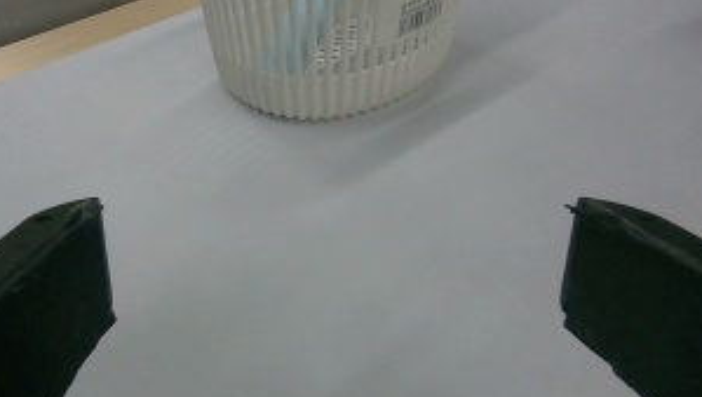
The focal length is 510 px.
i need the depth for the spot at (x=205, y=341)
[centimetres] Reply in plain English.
Its depth is about 19.1 cm.
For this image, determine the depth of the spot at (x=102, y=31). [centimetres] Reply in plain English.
40.5 cm or so.
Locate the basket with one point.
(x=332, y=17)
